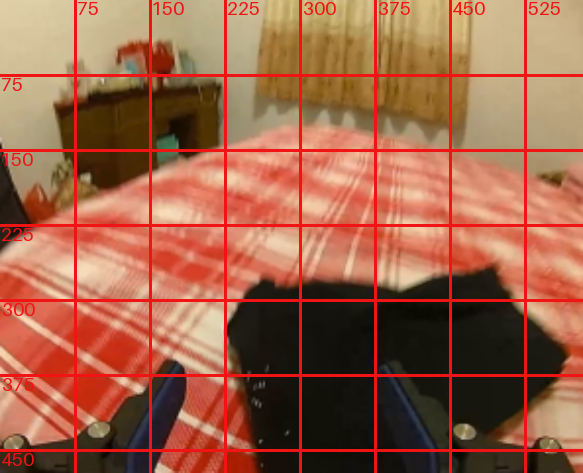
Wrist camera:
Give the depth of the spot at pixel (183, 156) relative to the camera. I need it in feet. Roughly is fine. 7 ft.
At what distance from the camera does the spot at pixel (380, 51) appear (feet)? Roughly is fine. 6 ft.
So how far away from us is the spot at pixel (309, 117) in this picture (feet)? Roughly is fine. 8 ft.
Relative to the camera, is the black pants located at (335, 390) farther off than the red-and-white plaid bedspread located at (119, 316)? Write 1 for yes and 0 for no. 0
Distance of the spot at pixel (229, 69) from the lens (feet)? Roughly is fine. 8 ft.
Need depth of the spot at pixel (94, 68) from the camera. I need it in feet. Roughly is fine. 6 ft.
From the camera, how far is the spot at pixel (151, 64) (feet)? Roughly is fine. 6 ft.
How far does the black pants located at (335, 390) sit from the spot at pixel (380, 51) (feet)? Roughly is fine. 7 ft.
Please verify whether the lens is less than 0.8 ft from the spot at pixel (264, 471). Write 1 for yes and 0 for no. 1
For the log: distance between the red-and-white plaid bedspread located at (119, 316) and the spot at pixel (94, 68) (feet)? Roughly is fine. 7 ft.
